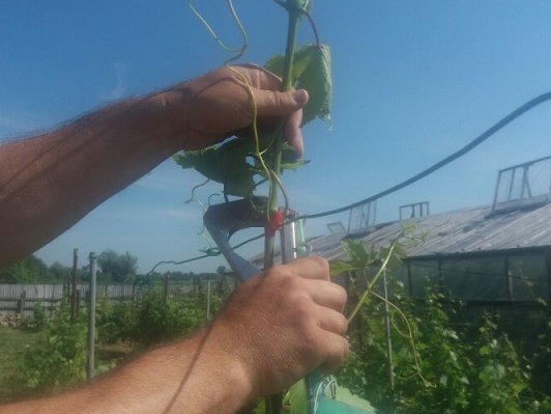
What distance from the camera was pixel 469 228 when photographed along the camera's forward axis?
12.7 meters

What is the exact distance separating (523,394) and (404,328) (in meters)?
1.34

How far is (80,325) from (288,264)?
985 centimetres

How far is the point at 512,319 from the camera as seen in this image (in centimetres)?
911

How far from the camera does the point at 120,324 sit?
57.2 feet

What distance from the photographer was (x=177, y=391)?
104 centimetres

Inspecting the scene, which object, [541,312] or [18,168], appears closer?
[18,168]

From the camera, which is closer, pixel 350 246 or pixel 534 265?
pixel 350 246

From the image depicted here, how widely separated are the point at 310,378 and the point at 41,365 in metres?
8.87

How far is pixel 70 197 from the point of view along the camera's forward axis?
1.63m

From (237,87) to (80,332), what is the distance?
9042mm

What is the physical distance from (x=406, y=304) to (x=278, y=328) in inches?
237

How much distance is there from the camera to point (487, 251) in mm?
10088

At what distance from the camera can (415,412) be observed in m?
4.71

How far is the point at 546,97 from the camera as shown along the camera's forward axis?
1.02 meters

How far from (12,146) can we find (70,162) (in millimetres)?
208

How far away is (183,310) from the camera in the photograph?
53.9ft

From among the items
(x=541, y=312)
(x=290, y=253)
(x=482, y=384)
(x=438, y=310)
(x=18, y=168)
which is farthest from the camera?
(x=541, y=312)

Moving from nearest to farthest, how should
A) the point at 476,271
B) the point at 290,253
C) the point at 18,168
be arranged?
the point at 290,253 < the point at 18,168 < the point at 476,271

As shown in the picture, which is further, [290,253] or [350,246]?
[350,246]

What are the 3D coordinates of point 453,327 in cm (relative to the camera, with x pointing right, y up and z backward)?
(273, -184, -945)

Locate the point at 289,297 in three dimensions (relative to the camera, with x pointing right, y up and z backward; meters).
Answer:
(0.03, -0.16, -1.12)

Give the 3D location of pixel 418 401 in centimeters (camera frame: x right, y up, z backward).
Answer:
(112, -152, -483)
